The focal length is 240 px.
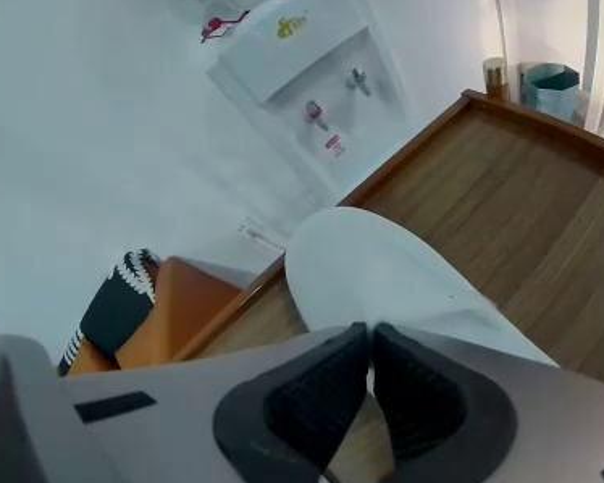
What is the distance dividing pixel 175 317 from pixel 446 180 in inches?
30.20

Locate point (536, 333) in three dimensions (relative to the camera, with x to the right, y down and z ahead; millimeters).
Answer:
(138, 65, 103)

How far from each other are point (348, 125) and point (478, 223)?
391 millimetres

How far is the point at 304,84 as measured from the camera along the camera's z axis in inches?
14.68

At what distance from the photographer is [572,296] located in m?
0.09

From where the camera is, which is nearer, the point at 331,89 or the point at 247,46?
the point at 247,46

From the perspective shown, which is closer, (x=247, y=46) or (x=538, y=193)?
(x=538, y=193)

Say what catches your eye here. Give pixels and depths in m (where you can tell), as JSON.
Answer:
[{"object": "slipper", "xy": [383, 265]}, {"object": "table", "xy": [577, 226], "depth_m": 0.098}]

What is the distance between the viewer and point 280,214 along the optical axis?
0.90 metres

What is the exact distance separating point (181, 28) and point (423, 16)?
0.74 meters

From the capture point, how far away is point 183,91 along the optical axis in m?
0.56

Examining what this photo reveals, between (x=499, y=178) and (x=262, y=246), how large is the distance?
883 mm

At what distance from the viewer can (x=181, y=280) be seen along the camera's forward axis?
2.727 ft

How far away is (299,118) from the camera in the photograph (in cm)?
41.6

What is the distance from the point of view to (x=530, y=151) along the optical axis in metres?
0.14

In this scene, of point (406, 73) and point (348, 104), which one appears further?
point (406, 73)

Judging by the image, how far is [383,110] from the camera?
17.87 inches

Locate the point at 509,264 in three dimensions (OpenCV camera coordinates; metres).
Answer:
(0.138, 0.020, 0.127)
